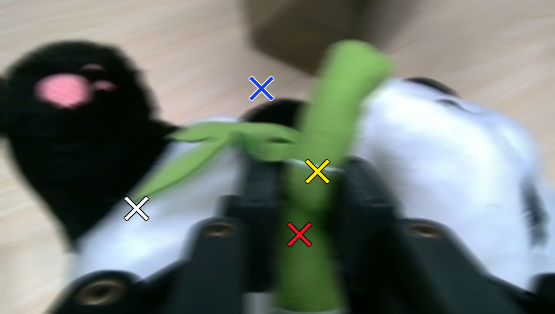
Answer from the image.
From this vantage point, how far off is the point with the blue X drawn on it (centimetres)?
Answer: 29.1 cm, roughly.
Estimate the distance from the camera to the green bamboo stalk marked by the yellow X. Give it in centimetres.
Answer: 9.4 cm from the camera.
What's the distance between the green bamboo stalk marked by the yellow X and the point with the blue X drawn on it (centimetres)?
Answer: Just about 21.0 cm.
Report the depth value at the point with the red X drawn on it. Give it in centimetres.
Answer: 9.4 cm.
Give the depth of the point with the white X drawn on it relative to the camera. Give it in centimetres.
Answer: Maybe 10.0 cm.
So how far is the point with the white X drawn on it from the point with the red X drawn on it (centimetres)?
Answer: Best guess: 5.2 cm.
